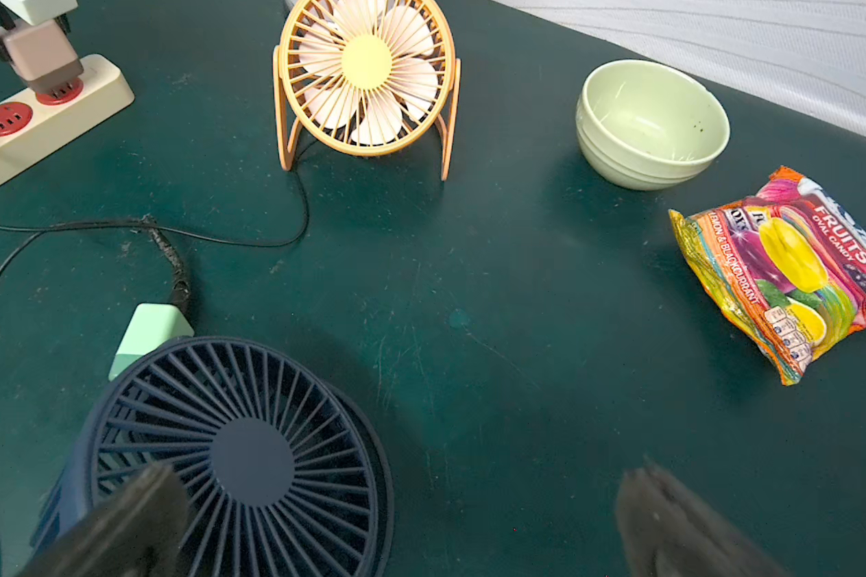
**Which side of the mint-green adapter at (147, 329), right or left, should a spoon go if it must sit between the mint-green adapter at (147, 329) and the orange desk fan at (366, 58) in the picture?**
Right

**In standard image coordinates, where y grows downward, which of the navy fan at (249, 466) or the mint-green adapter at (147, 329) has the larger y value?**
The navy fan

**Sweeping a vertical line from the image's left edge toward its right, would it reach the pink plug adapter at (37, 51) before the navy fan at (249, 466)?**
Yes

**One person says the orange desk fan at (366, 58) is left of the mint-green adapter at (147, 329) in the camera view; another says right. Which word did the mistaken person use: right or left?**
Left

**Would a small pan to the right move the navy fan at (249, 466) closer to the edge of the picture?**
Yes

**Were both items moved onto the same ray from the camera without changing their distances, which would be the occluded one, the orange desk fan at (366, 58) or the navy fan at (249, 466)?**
The orange desk fan

